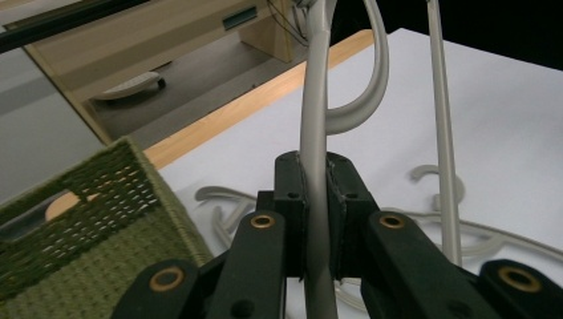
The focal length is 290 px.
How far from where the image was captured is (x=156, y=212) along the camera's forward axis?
1.295 feet

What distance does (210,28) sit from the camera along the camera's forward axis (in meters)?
1.426

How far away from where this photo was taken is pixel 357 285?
0.976ft

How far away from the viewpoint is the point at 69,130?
4.040ft

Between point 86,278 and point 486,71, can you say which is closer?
point 86,278

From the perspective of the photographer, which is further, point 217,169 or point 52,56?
point 52,56

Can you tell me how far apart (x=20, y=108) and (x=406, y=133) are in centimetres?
135.6

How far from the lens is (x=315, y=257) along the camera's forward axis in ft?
0.270

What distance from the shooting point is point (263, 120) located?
0.507 meters

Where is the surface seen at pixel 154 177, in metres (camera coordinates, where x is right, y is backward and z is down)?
(-0.126, -0.288, 0.019)

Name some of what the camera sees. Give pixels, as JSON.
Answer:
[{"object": "hanger bar", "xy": [314, 120]}]

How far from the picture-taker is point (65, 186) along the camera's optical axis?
0.318 meters

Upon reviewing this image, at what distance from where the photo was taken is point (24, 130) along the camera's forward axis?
44.27 inches

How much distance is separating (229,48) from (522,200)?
2055 millimetres

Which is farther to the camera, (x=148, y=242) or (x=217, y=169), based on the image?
(x=217, y=169)

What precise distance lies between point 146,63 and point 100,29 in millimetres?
220

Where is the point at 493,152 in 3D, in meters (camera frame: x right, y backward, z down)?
(0.290, -0.388, -0.009)

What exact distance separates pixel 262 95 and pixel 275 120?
4.50 inches
